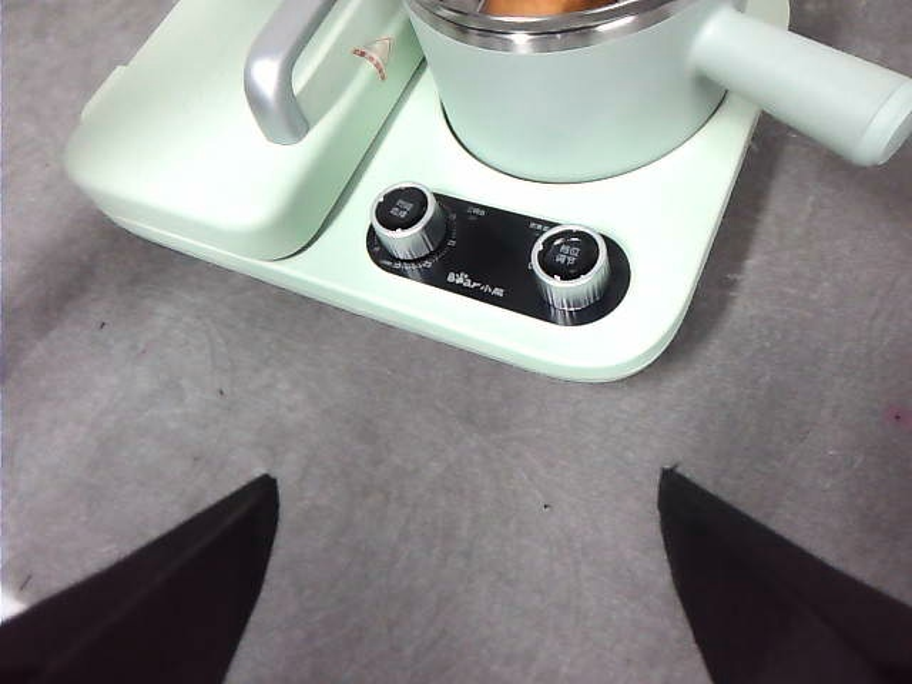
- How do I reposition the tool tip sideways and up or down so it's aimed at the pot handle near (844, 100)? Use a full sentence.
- The planar move that aligns the end effector with the pot handle near (844, 100) is 0.136 meters to the right and 0.069 meters up.
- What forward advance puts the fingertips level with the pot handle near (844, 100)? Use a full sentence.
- Only counting the approach direction, the pot handle near (844, 100) is forward of the fingertip plane by 0.145 meters.
